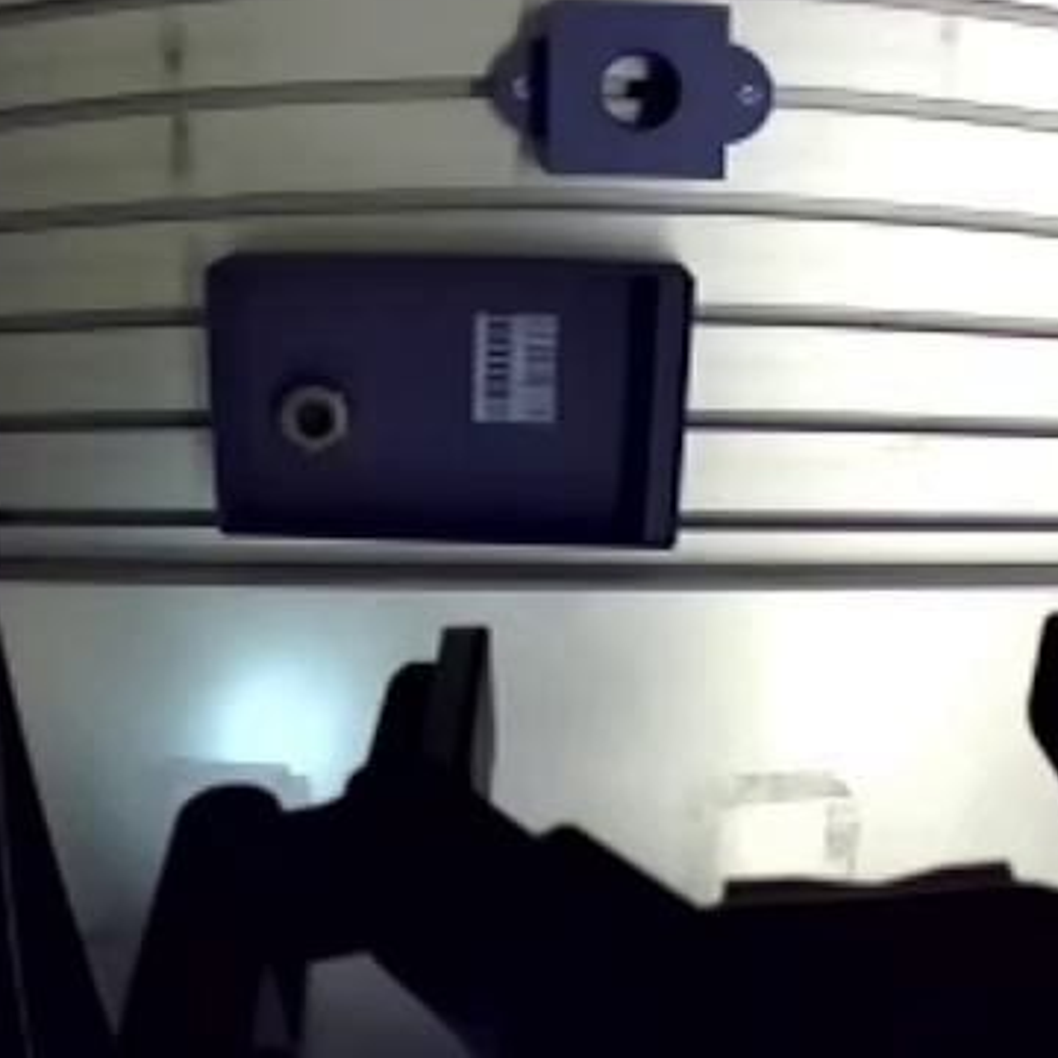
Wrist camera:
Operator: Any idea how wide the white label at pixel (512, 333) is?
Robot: 1.4 inches
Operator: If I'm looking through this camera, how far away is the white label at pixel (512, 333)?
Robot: 19.5 inches
